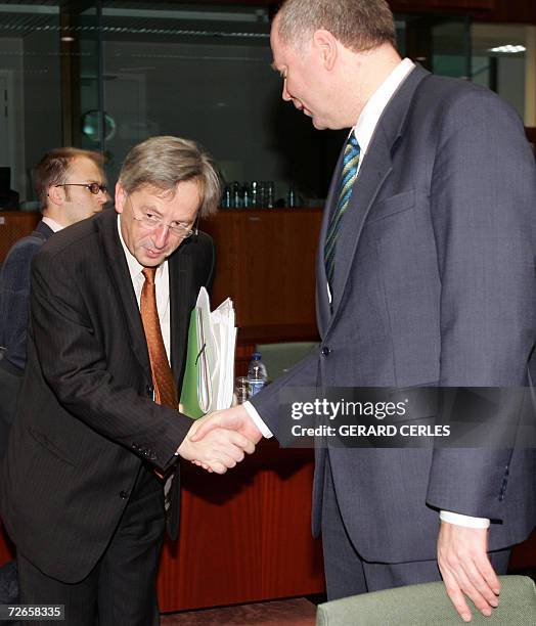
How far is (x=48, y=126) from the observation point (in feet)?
26.9

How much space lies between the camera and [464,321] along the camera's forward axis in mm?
1645

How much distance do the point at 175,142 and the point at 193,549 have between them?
5.88 ft

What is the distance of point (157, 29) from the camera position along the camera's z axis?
862 cm

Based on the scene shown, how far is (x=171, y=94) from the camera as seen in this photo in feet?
32.8

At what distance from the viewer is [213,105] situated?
10.5 metres

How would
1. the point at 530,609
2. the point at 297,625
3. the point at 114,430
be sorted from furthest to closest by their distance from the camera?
1. the point at 297,625
2. the point at 114,430
3. the point at 530,609

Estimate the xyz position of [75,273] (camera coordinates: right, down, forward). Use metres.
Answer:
(-0.46, -0.09, 2.40)

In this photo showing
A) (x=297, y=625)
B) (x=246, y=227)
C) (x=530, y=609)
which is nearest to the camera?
(x=530, y=609)

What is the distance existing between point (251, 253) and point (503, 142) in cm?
616

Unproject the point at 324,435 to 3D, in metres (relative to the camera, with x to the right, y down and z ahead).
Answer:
(0.11, 0.24, 1.98)

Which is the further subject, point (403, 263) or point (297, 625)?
point (297, 625)

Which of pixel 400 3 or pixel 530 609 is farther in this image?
pixel 400 3

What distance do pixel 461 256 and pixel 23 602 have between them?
149 centimetres

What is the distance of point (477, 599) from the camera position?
64.1 inches

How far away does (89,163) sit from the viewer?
4453mm

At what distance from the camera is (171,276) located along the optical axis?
2.65 meters

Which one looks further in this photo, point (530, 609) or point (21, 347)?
point (21, 347)

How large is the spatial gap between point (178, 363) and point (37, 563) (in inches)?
23.7

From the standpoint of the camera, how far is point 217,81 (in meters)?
10.4

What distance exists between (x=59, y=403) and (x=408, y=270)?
3.50ft

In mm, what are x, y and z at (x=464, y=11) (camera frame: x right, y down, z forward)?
(1576, -2411, 8133)

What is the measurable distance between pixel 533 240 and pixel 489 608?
0.60 meters
